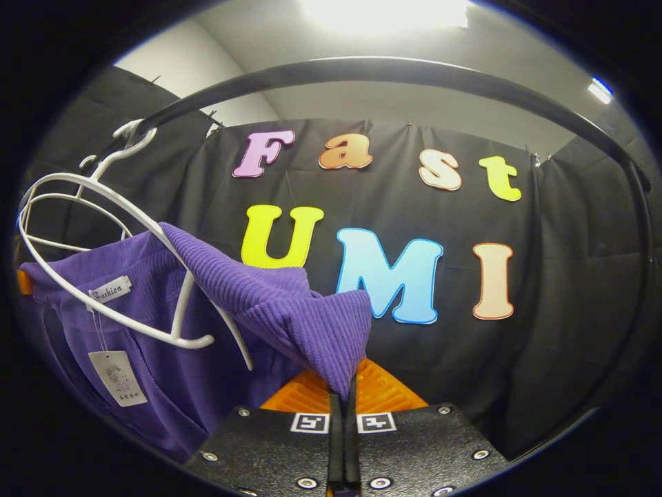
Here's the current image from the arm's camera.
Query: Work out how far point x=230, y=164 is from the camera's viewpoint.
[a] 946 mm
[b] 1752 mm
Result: a
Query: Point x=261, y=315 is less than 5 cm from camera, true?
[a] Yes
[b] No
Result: b
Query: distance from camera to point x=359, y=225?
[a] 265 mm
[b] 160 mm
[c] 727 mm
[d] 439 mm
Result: c
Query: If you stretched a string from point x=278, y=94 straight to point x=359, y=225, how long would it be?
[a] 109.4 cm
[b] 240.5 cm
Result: b
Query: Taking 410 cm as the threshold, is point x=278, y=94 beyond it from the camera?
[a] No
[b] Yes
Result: a
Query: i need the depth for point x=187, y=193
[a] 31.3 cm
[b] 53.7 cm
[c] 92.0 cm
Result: c
